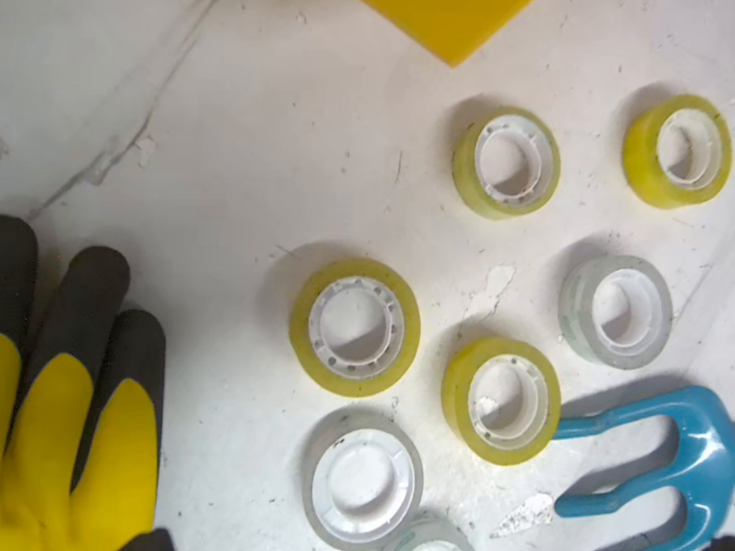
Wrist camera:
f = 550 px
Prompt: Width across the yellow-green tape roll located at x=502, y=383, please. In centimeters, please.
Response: Around 4.5 centimeters, I'd say.

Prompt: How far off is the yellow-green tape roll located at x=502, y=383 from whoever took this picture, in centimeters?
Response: Around 23.7 centimeters.

